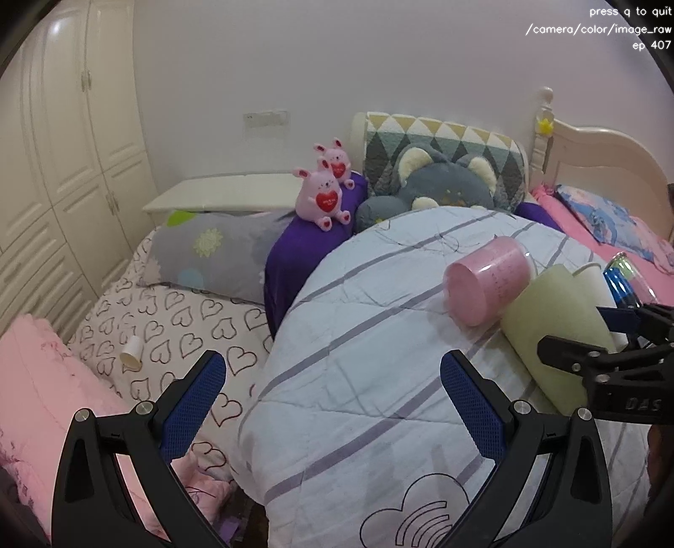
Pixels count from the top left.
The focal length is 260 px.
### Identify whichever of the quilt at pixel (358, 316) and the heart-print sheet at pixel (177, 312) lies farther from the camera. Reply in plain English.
That's the heart-print sheet.

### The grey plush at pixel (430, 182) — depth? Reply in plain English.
Maybe 0.76m.

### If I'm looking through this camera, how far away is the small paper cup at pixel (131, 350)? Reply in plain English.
About 0.59m from the camera.

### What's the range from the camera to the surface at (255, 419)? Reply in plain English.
Maybe 0.15m.

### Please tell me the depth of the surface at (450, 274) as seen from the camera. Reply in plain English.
Roughly 0.20m.

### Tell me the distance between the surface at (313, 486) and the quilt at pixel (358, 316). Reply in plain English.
Approximately 0.13m.

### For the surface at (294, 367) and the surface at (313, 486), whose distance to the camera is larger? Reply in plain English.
I'd go with the surface at (294, 367).

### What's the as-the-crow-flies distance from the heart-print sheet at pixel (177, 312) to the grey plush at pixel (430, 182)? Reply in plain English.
It's about 0.95m.

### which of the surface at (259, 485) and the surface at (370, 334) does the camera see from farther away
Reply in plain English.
My answer is the surface at (370, 334).

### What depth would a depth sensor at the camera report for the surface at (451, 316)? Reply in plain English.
Somewhere near 0.20m.

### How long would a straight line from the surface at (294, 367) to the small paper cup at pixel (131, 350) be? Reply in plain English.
Roughly 0.73m.

